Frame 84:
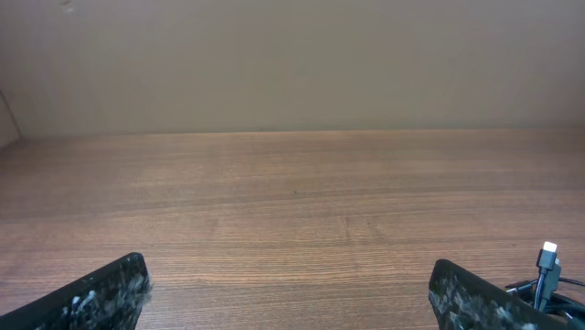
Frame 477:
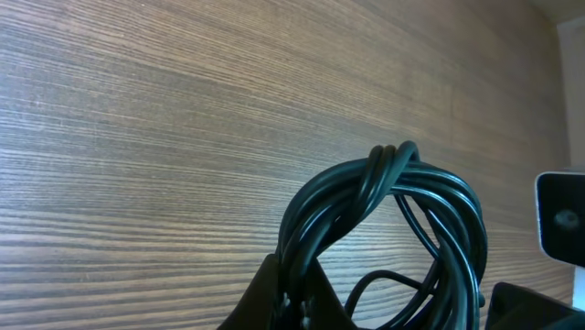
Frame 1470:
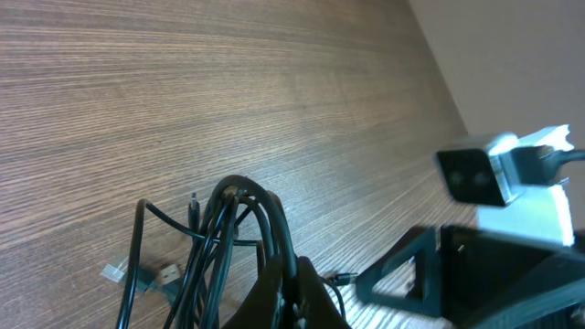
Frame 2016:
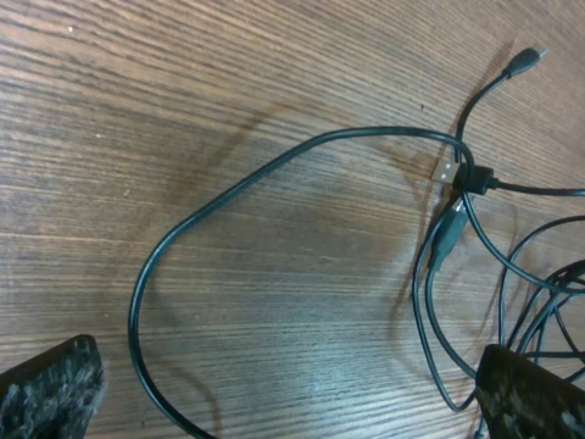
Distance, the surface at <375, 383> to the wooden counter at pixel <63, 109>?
0.206 metres

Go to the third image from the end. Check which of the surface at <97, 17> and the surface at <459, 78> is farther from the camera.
the surface at <459, 78>

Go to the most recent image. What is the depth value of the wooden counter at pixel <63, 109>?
0.122 metres

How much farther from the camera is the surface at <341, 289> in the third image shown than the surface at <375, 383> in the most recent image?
0.106 metres

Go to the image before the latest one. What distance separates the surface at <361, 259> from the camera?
0.372 metres

